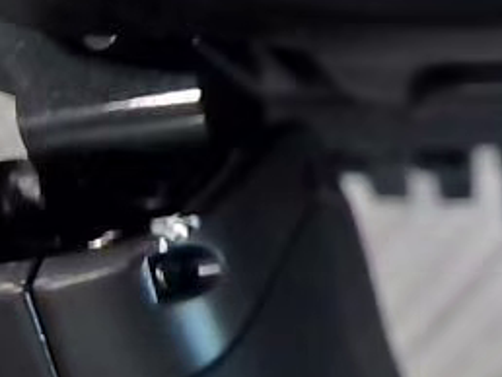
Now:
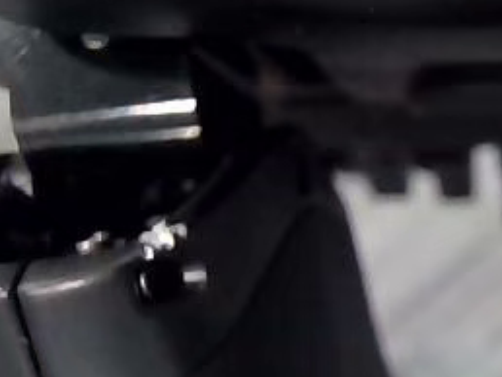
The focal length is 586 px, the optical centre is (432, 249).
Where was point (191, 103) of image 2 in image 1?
moved
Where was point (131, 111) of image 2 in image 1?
moved
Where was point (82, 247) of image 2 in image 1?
on the gripper
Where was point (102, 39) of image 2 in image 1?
on the gripper
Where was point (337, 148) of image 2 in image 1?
on the gripper
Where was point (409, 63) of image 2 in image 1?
on the gripper
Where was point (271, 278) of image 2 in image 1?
on the gripper
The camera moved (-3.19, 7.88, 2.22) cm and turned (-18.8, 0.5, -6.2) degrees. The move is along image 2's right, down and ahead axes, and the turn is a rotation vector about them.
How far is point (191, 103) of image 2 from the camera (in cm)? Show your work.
In image 1: it moved, so can't triangulate
Depth ≈ 5.5 cm
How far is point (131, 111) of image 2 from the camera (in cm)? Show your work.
In image 1: it moved, so can't triangulate
Depth ≈ 5.5 cm
